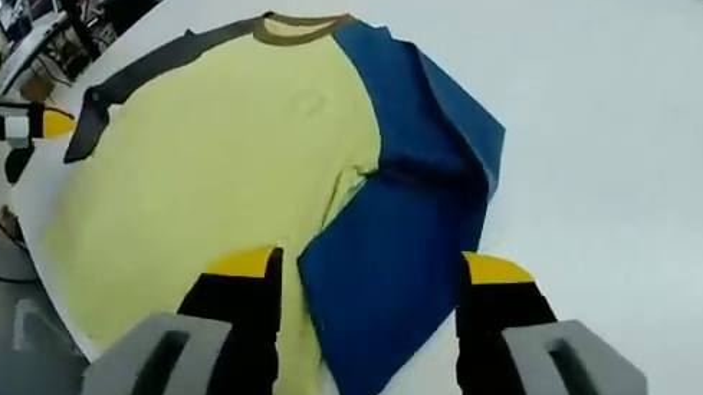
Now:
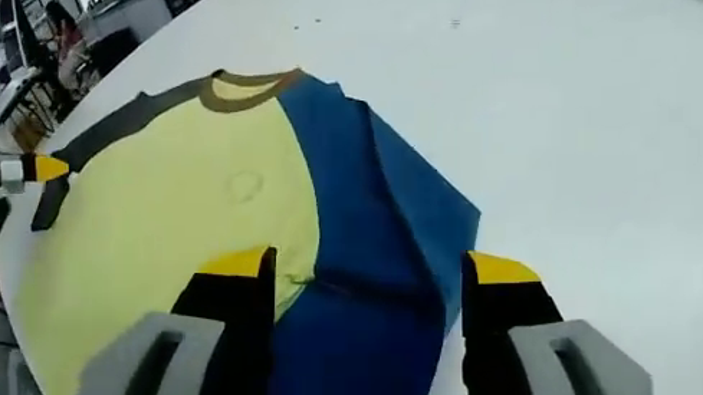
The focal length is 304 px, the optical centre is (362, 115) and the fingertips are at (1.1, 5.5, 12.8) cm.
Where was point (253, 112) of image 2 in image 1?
[310, 46]
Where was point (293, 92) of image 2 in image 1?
[348, 32]
